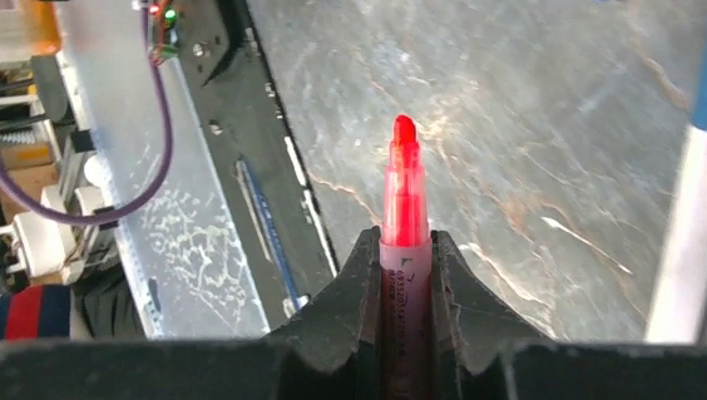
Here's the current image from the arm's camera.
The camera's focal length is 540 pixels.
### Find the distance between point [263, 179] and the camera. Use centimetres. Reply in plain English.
Its depth is about 35.6 cm.

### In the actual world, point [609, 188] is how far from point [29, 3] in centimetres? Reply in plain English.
Looks like 77.0 cm.

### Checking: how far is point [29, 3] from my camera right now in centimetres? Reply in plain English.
Close to 71.0 cm.

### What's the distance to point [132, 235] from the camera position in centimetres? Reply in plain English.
Around 69.9 cm.

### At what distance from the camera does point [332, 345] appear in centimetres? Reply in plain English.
Somewhere near 7.4 cm.

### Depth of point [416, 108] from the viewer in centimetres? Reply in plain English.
Approximately 22.0 cm.

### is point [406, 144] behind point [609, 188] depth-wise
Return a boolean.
False

